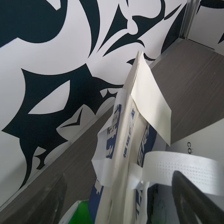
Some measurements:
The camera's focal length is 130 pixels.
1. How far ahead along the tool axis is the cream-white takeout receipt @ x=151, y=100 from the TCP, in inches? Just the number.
4.0
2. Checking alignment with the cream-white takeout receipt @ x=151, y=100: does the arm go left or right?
right
